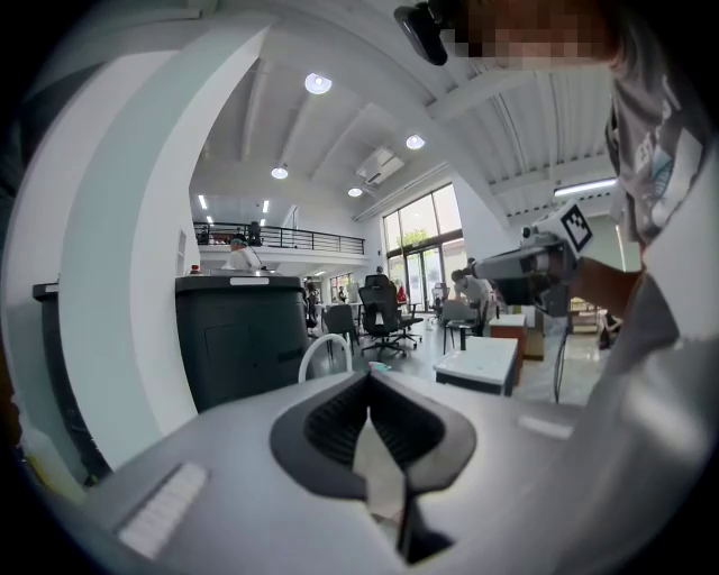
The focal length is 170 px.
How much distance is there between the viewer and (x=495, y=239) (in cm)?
363.7

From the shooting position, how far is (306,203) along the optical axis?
18.562ft

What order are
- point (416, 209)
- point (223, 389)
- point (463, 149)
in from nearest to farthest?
point (223, 389) → point (463, 149) → point (416, 209)

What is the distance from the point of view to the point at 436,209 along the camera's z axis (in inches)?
198.18

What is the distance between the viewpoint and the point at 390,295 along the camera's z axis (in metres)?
2.291

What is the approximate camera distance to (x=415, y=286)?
230.78 inches

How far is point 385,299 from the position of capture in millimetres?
2272

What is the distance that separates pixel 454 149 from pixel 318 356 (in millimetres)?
3373

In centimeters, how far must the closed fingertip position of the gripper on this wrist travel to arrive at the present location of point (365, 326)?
231.5

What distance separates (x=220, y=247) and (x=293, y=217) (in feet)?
9.045

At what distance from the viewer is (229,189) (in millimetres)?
4037

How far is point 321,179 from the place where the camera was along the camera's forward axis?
5.501m

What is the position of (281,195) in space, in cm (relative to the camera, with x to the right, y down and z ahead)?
(-282.8, -309.8, 508.6)

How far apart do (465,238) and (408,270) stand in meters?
2.330

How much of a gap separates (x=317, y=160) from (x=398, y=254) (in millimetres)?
4384

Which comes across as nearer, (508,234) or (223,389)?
(223,389)

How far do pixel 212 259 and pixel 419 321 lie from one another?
18.958ft

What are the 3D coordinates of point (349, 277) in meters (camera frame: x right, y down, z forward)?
(-0.570, -0.322, 7.056)

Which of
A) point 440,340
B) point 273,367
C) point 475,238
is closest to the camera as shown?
point 273,367

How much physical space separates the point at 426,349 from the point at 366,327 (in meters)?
1.057

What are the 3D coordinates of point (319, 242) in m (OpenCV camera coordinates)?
(-1.679, -1.673, 6.234)

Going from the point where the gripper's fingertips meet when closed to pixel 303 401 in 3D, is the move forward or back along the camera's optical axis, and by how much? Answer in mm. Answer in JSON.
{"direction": "back", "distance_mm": 46}

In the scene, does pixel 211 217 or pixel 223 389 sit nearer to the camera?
pixel 223 389

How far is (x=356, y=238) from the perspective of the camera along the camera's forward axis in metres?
7.181

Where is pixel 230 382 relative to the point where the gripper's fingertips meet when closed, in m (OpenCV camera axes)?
(-0.477, 0.290, 0.347)

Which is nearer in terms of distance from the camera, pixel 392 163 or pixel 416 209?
pixel 392 163

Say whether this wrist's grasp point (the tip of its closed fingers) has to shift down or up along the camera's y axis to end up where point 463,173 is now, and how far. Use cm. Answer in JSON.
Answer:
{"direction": "up", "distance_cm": 153.4}
